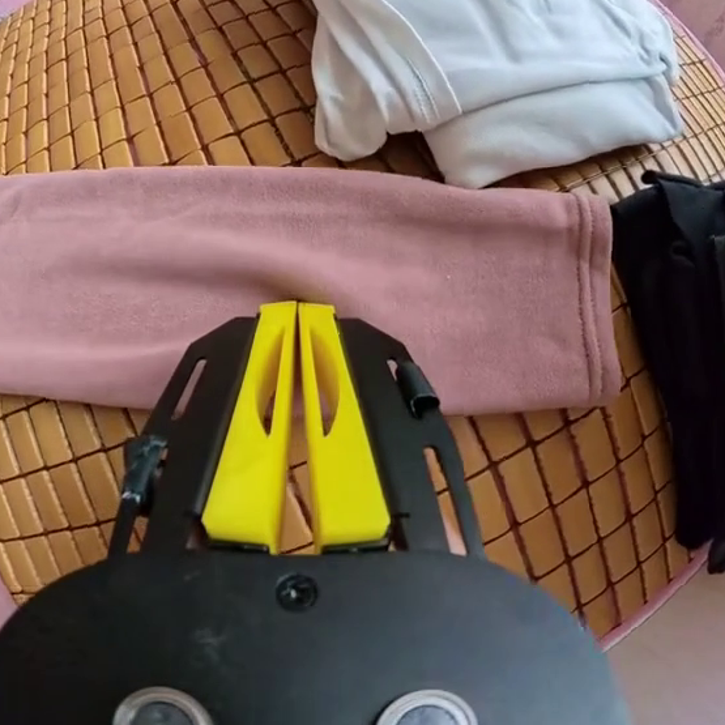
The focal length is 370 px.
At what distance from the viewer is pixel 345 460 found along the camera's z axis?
7.4 centimetres

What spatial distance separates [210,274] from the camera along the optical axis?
6.79 inches

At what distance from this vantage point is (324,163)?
0.199 meters

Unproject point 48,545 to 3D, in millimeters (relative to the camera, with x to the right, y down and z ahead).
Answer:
(-188, 127, 162)

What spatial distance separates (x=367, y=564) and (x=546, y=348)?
173 mm

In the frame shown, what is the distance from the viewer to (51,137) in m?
0.185

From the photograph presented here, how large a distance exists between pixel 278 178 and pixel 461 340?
0.129m

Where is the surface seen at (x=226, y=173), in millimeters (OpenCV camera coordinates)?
(-73, -103, 173)

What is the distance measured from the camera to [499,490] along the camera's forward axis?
0.194 m

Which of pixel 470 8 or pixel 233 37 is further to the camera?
pixel 233 37

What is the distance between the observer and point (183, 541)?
56 mm

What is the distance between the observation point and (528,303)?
0.190 meters

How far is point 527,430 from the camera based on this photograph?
196 millimetres

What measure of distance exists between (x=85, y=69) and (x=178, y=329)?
28.1cm

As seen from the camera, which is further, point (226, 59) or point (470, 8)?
point (226, 59)

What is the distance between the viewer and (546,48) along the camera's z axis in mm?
147

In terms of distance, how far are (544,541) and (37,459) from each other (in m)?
0.308

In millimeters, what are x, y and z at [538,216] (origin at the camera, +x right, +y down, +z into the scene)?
(100, -76, 181)

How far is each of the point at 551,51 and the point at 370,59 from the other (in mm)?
109
